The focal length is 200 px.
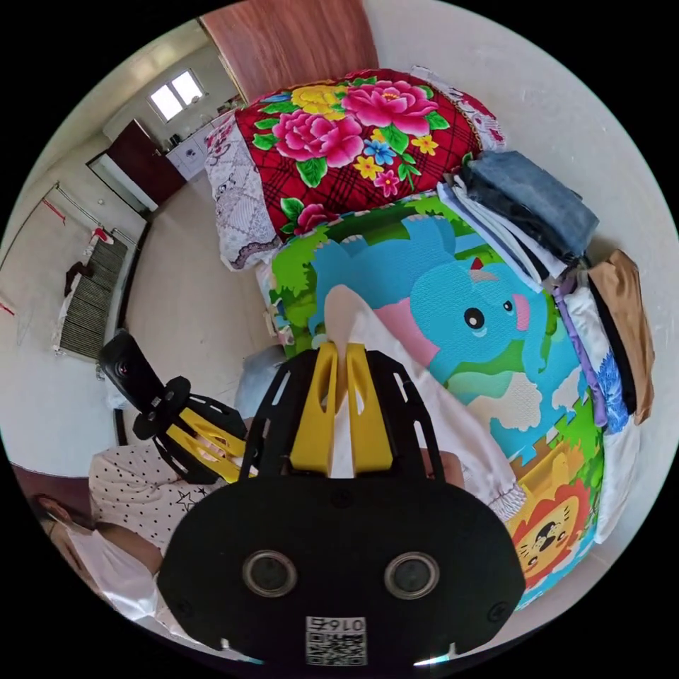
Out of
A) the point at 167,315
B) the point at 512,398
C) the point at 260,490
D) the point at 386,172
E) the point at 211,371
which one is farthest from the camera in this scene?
the point at 167,315

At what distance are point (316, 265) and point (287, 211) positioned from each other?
6.09 inches

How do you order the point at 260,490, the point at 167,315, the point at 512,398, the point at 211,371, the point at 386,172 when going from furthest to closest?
the point at 167,315 → the point at 211,371 → the point at 386,172 → the point at 512,398 → the point at 260,490

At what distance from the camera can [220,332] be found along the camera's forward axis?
1.249 meters

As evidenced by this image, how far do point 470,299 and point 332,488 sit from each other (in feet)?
1.513

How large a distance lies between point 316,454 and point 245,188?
60.3 cm

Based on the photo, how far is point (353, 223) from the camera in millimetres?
474

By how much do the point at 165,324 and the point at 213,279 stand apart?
622 mm

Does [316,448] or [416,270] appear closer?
[316,448]

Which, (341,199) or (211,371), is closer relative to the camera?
(341,199)

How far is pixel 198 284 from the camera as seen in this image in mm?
1410

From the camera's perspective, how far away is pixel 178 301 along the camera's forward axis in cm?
139.8

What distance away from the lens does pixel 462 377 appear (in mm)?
340

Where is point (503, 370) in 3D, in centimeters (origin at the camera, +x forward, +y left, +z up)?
(32.6, -33.2, -5.3)

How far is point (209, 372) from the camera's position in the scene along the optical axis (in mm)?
1178

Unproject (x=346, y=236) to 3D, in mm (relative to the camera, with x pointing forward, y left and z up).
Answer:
(467, -12, 277)

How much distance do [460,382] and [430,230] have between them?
0.383 m

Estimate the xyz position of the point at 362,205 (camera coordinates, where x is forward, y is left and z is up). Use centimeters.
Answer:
(45.4, -5.6, 37.1)

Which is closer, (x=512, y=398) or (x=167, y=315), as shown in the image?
(x=512, y=398)

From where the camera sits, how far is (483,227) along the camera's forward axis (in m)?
0.389

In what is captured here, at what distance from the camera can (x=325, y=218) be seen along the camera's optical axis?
0.457 meters

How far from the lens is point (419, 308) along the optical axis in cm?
39.5

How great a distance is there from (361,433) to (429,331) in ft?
1.177
